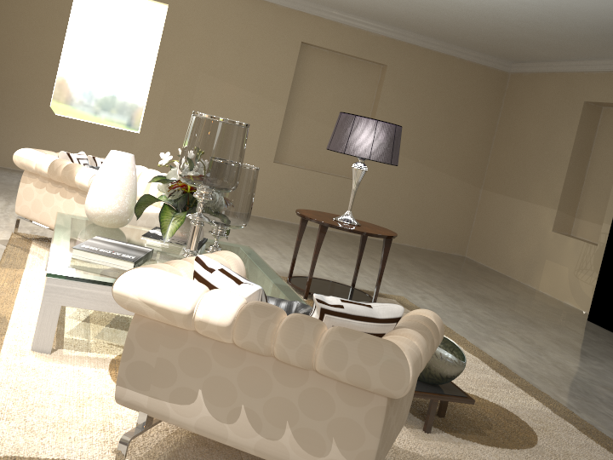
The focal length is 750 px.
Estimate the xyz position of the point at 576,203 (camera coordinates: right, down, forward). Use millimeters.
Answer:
(2729, -270, 7565)

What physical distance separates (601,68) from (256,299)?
6130 mm

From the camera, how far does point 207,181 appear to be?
2.91 m

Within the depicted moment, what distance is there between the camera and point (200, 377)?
2.07 metres

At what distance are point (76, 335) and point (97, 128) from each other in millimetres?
4818

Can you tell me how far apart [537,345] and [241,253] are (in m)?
2.17

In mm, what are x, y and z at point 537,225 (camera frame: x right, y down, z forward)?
(2390, -49, 7774)

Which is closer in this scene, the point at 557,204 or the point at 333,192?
the point at 557,204

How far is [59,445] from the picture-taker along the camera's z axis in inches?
85.5

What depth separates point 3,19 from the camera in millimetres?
7092

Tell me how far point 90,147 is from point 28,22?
4.38 ft

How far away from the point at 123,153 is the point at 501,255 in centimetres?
548

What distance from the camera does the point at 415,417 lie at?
3.07 m

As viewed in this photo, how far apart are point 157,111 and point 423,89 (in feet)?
9.80

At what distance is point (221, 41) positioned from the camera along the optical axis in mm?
7707

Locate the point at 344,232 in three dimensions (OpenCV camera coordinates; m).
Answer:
(0.43, 0.03, 8.51)

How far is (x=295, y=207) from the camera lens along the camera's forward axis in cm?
829

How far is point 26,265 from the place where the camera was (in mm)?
3985

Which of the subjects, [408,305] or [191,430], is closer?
[191,430]

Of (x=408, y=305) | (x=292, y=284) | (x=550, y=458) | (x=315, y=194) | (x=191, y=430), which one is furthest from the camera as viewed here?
(x=315, y=194)

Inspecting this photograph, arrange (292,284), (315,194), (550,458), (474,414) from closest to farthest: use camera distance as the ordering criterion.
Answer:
(550,458), (474,414), (292,284), (315,194)

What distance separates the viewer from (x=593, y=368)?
4.73 metres

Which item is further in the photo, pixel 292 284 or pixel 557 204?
pixel 557 204
